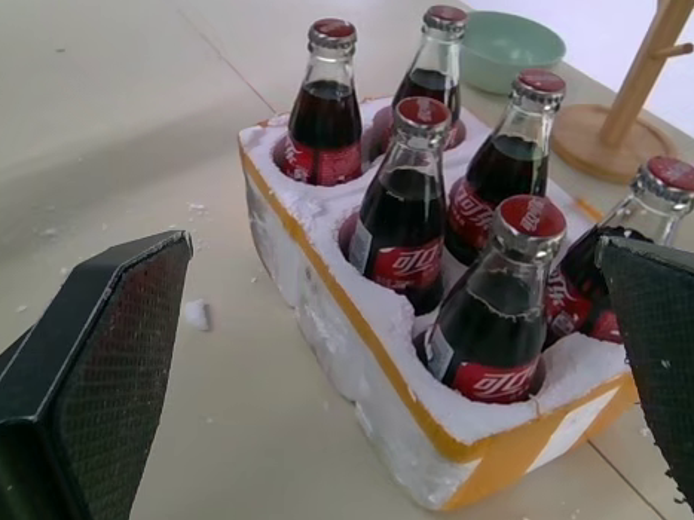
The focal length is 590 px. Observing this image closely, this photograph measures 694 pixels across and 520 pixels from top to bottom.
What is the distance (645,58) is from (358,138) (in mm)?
326

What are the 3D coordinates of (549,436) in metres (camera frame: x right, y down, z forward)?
(0.100, 0.087, 0.301)

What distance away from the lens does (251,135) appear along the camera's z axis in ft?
1.248

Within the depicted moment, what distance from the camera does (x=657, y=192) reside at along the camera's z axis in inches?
10.49

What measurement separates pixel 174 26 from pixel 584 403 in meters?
0.625

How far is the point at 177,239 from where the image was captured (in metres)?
0.093

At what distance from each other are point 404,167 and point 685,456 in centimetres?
22.0

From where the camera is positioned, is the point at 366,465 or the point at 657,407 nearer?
the point at 657,407

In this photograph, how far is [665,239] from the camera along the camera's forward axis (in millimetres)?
290

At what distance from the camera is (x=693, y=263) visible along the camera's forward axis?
0.084m

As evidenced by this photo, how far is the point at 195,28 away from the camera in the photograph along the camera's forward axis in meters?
0.689

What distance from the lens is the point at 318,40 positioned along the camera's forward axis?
1.075 feet

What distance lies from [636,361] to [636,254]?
1.7cm

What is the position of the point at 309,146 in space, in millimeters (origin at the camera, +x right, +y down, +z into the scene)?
(-23, -70, 356)

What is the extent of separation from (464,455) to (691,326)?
196 mm

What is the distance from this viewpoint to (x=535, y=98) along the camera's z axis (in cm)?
30.5

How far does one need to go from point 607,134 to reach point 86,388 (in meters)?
0.620

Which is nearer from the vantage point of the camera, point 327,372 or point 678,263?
point 678,263

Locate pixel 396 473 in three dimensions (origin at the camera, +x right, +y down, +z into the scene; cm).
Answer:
(2.6, 11.3, 31.9)

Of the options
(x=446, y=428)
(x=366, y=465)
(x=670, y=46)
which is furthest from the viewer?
(x=670, y=46)

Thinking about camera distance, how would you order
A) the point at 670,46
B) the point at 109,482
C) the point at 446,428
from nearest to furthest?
the point at 109,482 → the point at 446,428 → the point at 670,46

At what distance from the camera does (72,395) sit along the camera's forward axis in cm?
6.0

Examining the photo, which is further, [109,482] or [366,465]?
[366,465]
